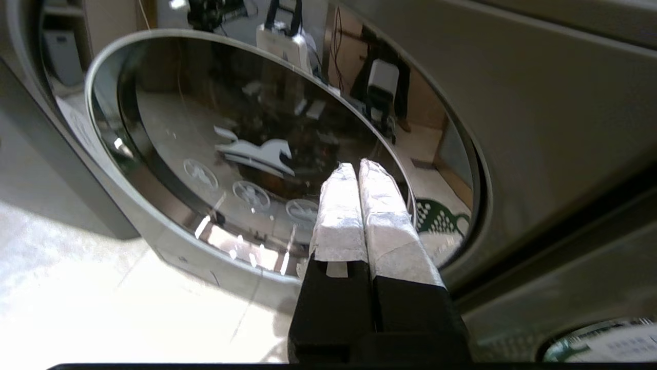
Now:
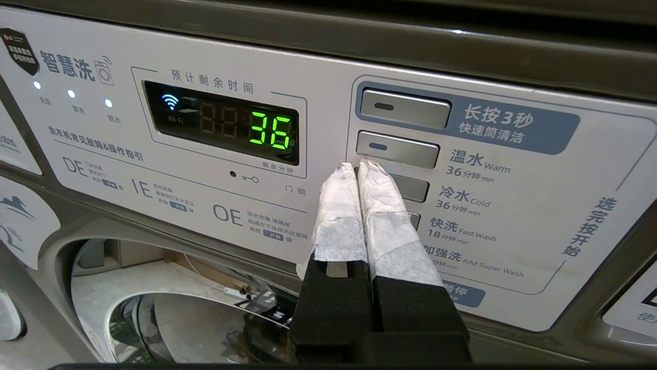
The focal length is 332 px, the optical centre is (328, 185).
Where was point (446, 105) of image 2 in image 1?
out of view
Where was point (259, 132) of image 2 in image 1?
out of view
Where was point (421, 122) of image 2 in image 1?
out of view
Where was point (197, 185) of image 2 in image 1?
out of view
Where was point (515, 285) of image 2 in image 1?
out of view
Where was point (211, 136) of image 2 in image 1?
out of view
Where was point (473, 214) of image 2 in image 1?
out of view
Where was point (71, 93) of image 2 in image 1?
out of view
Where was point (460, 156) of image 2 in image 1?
out of view
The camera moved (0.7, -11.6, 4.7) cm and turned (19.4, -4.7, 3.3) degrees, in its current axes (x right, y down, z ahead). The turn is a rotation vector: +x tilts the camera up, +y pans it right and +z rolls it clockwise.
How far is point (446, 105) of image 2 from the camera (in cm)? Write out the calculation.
Match in image 1: out of view, so can't triangulate
Depth ≈ 11.1 cm
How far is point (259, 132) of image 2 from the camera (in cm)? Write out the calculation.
Match in image 1: out of view, so can't triangulate
Depth ≈ 14.2 cm
